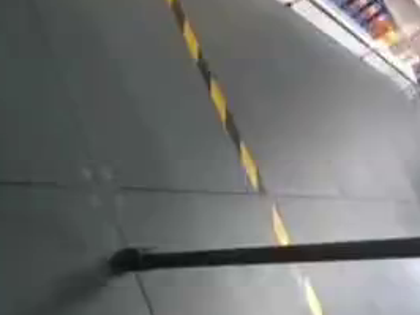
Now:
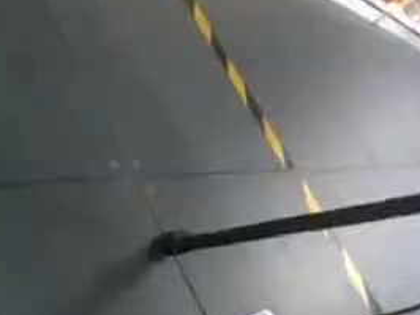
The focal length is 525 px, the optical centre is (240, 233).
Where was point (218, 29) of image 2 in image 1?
[205, 47]
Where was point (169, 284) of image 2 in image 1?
[128, 300]
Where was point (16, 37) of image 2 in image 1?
[0, 35]
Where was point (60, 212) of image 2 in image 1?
[24, 218]
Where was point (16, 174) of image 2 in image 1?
out of view
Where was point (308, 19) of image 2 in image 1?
[296, 47]
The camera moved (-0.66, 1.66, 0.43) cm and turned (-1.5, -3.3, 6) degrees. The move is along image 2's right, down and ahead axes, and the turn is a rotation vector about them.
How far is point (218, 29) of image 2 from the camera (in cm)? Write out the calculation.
Same point in image 1: (205, 47)
Lens distortion: small
Without the rotation = (205, 47) rotated by (1.5, 3.3, -6) degrees = (215, 35)
Parallax in y = 35 − 29 = 6 px, too small to triangulate
Depth by eye ≈ 141.6 cm
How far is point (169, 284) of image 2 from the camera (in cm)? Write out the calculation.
Same point in image 1: (128, 300)
Lens distortion: small
Without the rotation = (128, 300) rotated by (1.5, 3.3, -6) degrees = (166, 295)
Parallax in y = 295 − 284 = 11 px
Pixels from centre = 295 − 233 = 62 px
Depth = (focal length × move down − pixels from centre × move ahead) / parallax = (525 × 1.66 − 62 × 0.43) / 11 = (871.5 − 26.66) / 11 = 844.84 / 11 = 76.8 cm
